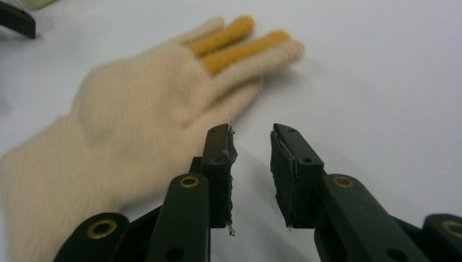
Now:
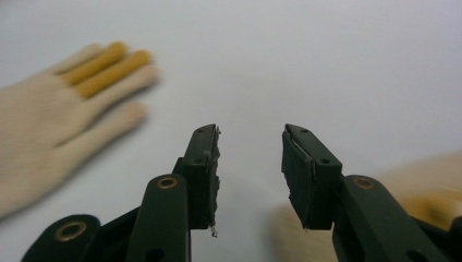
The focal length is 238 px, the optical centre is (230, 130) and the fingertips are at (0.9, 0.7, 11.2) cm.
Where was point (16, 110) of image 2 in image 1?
[142, 79]
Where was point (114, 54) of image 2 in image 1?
[244, 27]
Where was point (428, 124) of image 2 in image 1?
out of view
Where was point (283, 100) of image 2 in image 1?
out of view
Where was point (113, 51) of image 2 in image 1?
[242, 25]
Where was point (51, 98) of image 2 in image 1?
[178, 69]
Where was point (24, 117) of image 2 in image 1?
[149, 87]
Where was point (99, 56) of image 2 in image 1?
[227, 28]
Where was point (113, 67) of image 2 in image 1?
[246, 41]
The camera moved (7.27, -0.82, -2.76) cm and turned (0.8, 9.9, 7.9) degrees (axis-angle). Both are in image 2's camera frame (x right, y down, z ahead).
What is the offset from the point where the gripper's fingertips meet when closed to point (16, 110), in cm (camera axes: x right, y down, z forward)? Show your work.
Match in image 1: (142, 79)
Lens distortion: small
Without the rotation = (142, 79) rotated by (-0.8, -9.9, -7.9) degrees = (85, 95)
Parallax in x = 85 - 16 = 69 px
Pixels from centre = 85 - 230 = -145 px
Depth = (focal length * move right - pixels from centre * move ahead) / parallax = (238 * 7.27 - (-145) * (-2.76)) / 69 = (1730.26 - 400.2) / 69 = 1330.06 / 69 = 19.3 cm
Right of the camera = (x - centre x) * depth / focal length = (16 - 230) * 19.3 / 238 = -17.4 cm
Down from the camera = (y - centre y) * depth / focal length = (110 - 130) * 19.3 / 238 = -1.6 cm
From the fingertips = (right, down, depth) - fingertips = (-17.4, -1.6, 19.3) - (0.9, 0.7, 11.2) = (-18.3, -2.3, 8.1) cm
Would the fingertips close on that exact spot? no
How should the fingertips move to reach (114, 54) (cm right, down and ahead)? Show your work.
Match in image 1: (244, 27)
Lens distortion: small
Without the rotation = (244, 27) rotated by (-0.8, -9.9, -7.9) degrees = (189, 32)
Parallax in x = 189 - 114 = 75 px
Pixels from centre = 189 - 230 = -41 px
Depth = (focal length * move right - pixels from centre * move ahead) / parallax = (238 * 7.27 - (-41) * (-2.76)) / 75 = (1730.26 - 113.16) / 75 = 1617.1 / 75 = 21.6 cm
Right of the camera = (x - centre x) * depth / focal length = (114 - 230) * 21.6 / 238 = -10.5 cm
Down from the camera = (y - centre y) * depth / focal length = (54 - 130) * 21.6 / 238 = -6.9 cm
From the fingertips = (right, down, depth) - fingertips = (-10.5, -6.9, 21.6) - (0.9, 0.7, 11.2) = (-11.4, -7.6, 10.4) cm
Would the fingertips close on that exact spot? no
